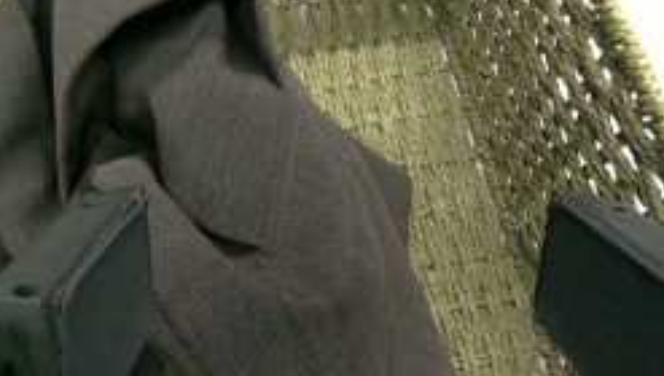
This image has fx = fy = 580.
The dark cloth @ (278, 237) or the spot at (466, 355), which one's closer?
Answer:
The dark cloth @ (278, 237)
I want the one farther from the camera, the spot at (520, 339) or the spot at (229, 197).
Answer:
The spot at (520, 339)
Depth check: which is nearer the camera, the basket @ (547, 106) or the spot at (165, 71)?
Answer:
The spot at (165, 71)
